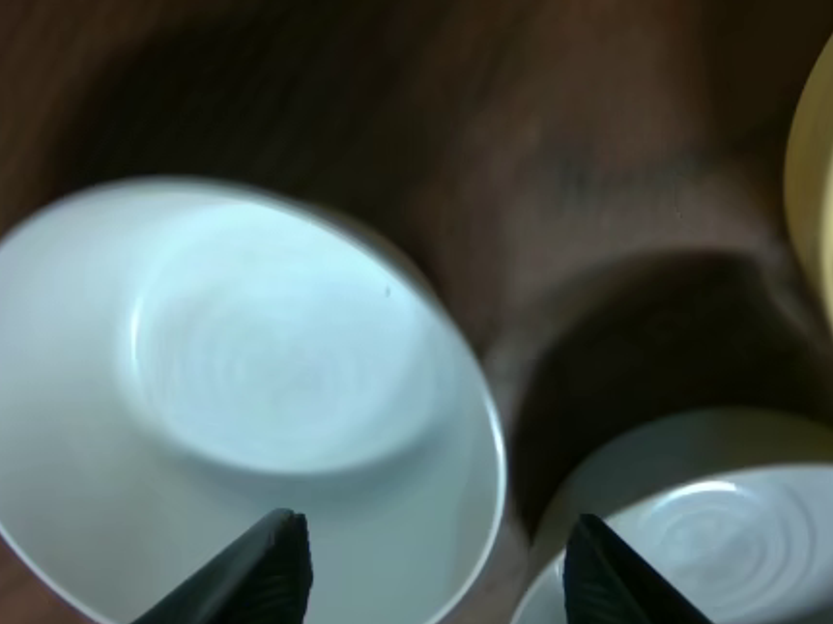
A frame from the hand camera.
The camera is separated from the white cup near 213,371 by 177 mm.
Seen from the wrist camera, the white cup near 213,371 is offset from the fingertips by 61 mm to the left.
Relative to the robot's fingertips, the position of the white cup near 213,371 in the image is higher.
